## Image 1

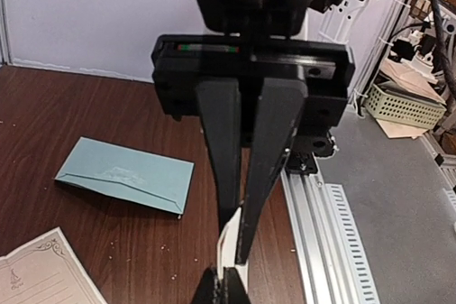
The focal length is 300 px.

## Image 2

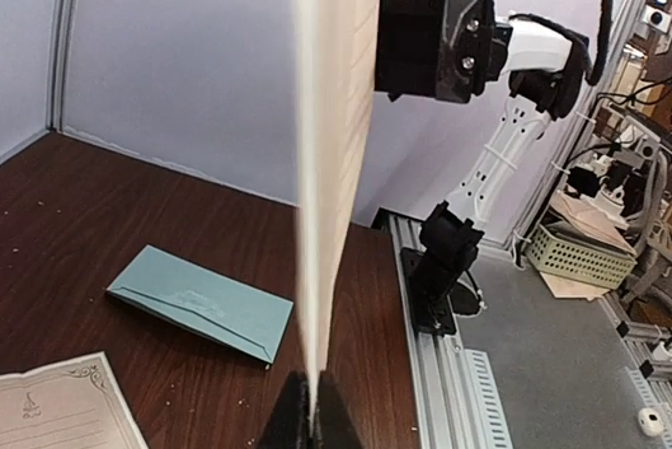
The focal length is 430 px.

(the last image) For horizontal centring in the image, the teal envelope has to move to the right.
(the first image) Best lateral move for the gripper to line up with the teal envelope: left.
